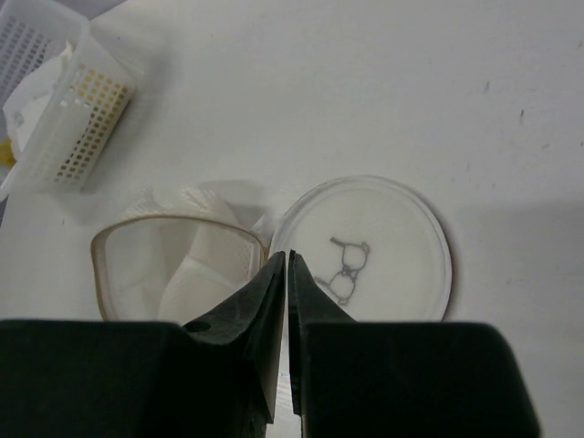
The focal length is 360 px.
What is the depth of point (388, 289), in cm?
28.2
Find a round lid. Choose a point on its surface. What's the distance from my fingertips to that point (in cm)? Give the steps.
Where the fingertips would meet: at (286, 261), depth: about 14.9 cm
Round lid: at (371, 244), depth: about 29.7 cm
Ahead = object depth - fingertip depth = 29.7 - 14.9 = 14.8 cm
Right of the fingertips: about 6.5 cm
Down from the fingertips: about 0.4 cm
Straight-line distance = sqrt(ahead^2 + right^2 + down^2) = sqrt(14.8^2 + 6.5^2 + 0.4^2) = 16.2 cm
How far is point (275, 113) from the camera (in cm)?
38.2
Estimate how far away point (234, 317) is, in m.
0.082
